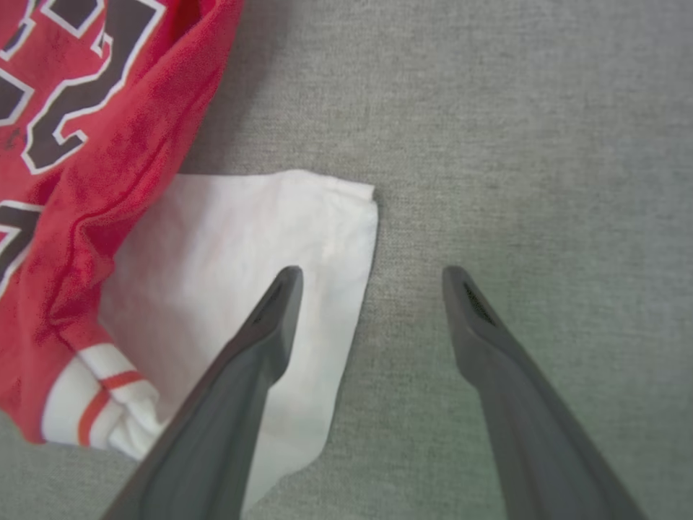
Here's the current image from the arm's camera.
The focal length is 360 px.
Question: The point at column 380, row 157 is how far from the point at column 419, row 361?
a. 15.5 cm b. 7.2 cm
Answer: b

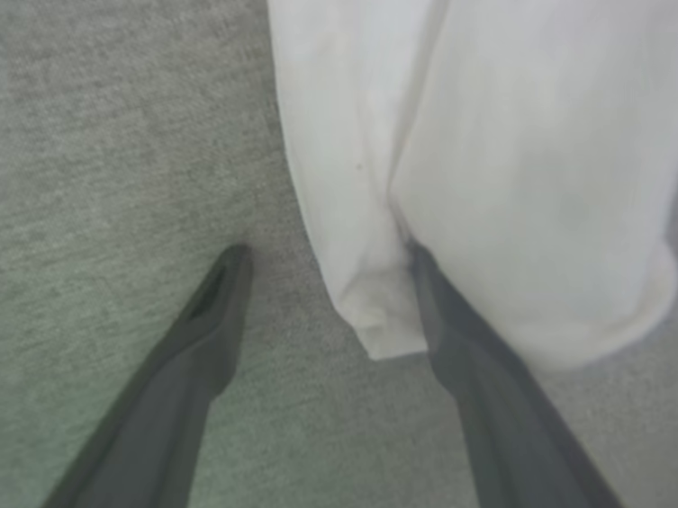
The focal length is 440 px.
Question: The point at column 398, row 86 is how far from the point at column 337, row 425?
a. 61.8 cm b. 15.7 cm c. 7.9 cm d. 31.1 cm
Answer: c

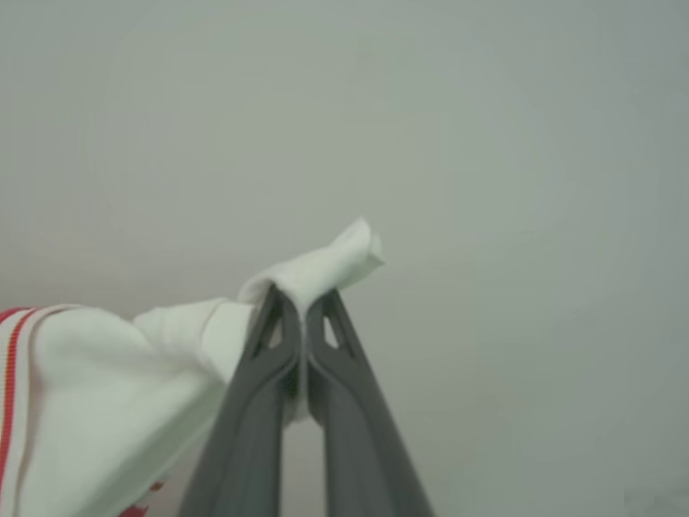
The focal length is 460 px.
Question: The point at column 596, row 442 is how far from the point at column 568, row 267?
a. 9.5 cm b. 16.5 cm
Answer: b

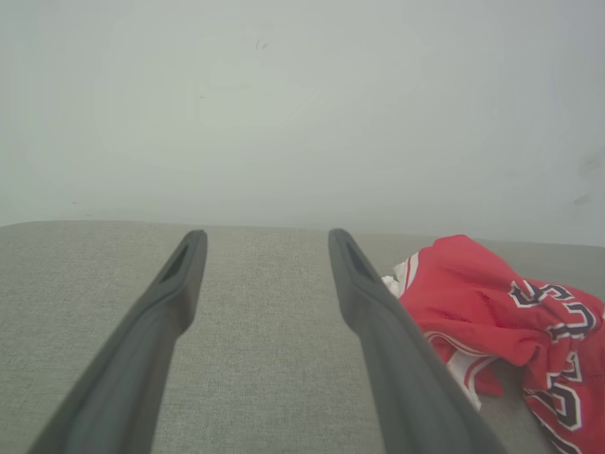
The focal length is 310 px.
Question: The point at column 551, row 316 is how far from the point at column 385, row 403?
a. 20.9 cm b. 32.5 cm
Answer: a

